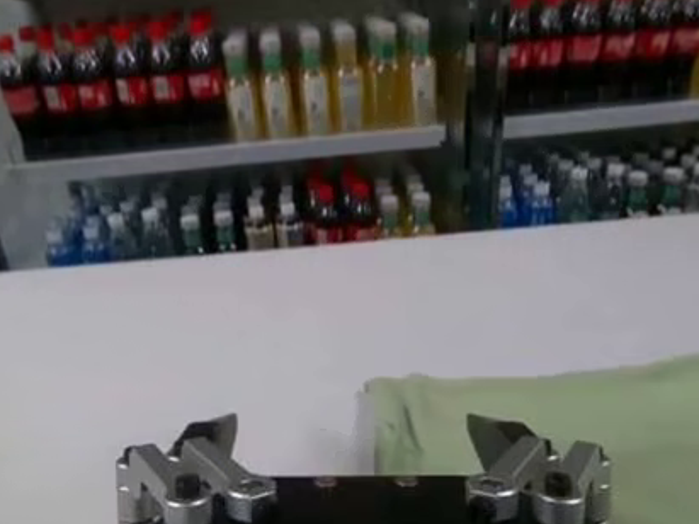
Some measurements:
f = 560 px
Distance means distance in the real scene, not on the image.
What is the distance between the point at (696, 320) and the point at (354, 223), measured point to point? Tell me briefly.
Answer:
Close to 91.1 cm.
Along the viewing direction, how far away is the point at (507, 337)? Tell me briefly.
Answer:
I'd say 35.5 cm.
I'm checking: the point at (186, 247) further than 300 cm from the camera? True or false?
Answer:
False
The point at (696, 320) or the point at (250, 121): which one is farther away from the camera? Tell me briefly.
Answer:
It would be the point at (250, 121).
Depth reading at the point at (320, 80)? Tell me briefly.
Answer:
Its depth is about 113.0 cm.
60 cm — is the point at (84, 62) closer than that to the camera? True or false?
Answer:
False
